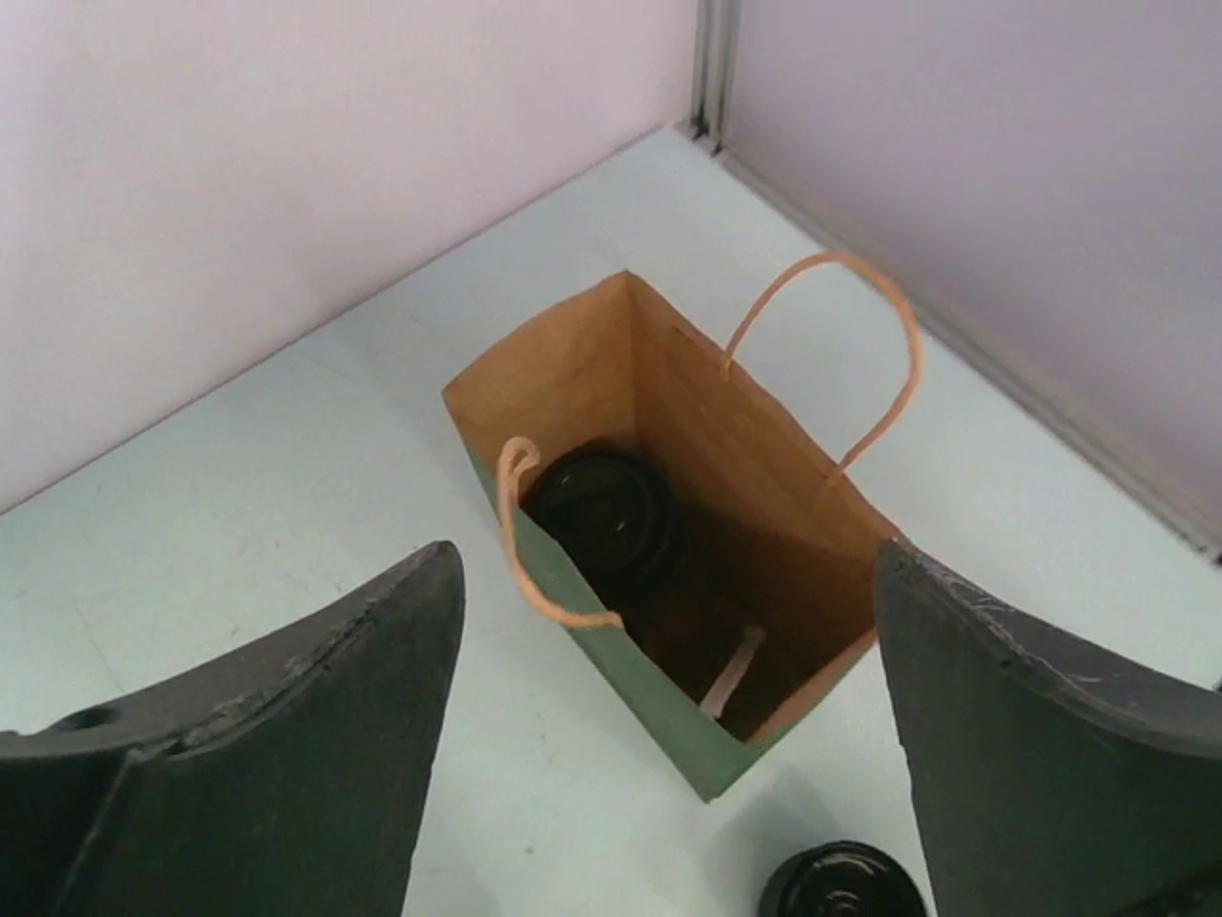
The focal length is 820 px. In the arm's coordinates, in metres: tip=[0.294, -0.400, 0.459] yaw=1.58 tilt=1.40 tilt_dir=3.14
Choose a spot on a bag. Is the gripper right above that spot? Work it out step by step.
Bag: at (608, 390)
Where the gripper would land: (644, 826)
Error right in the image ≈ -0.025 m
Error up in the image ≈ 0.214 m
Image right, in the arm's axes = (cos(yaw), sin(yaw)) = (cos(1.58), sin(1.58)) = (-0.009, 1.000)
Image up, in the arm's axes = (-sin(yaw), cos(yaw)) = (-1.000, -0.009)
Move = error right × image right + error up × image up = -0.025 × (-0.009, 1.000) + 0.214 × (-1.000, -0.009) = (-0.214, -0.027) m
New position = tip + move = (0.294, -0.400) + (-0.214, -0.027) = (0.080, -0.427) m
Length of the move = √((-0.214)² + (-0.027)²) = 0.216 m
Lined up (within 0.02 m)? 0.216 ≥ 0.02, so no
